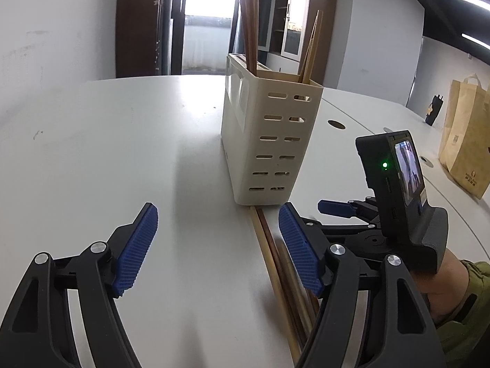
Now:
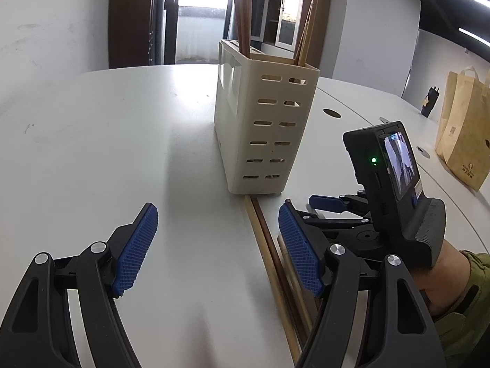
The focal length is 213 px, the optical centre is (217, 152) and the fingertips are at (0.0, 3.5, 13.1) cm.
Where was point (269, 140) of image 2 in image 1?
[274, 154]
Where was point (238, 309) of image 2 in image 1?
[242, 314]
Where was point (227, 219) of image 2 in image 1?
[233, 229]
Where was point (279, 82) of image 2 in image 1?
[285, 99]
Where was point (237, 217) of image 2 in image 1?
[242, 227]
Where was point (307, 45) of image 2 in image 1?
[312, 62]
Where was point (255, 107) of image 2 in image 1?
[262, 123]
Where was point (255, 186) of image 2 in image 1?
[261, 198]
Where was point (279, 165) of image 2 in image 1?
[284, 177]
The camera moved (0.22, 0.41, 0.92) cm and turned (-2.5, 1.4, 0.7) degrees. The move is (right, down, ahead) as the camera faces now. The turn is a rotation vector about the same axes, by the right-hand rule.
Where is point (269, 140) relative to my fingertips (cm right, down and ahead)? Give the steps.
In image 1: (274, 154)
Lens distortion: small
Corrected for the turn = (274, 154) rotated by (2.5, -1.4, -0.7) degrees = (268, 144)
Shift in y = 144 - 140 = 4 px, too small to triangulate
Depth ≈ 21.7 cm
Right of the camera = (x - centre x) · depth / focal length = (269 - 217) · 21.7 / 213 = 5.3 cm
Down from the camera = (y - centre y) · depth / focal length = (140 - 152) · 21.7 / 213 = -1.2 cm
From the fingertips = (right, down, depth) - fingertips = (5.3, -1.2, 21.7) - (0.0, 3.5, 13.1) = (5.3, -4.7, 8.6) cm
Would the fingertips close on that exact spot? no
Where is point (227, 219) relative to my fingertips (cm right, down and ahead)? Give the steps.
In image 1: (233, 229)
Lens distortion: small
Corrected for the turn = (233, 229) rotated by (2.5, -1.4, -0.7) degrees = (228, 218)
Shift in x = 228 - 227 = 1 px, too small to triangulate
Depth ≈ 23.6 cm
Right of the camera ≈ 1.1 cm
Down from the camera ≈ 7.6 cm
From the fingertips = (right, down, depth) - fingertips = (1.1, 7.6, 23.6) - (0.0, 3.5, 13.1) = (1.1, 4.1, 10.5) cm
Would the fingertips close on that exact spot? no
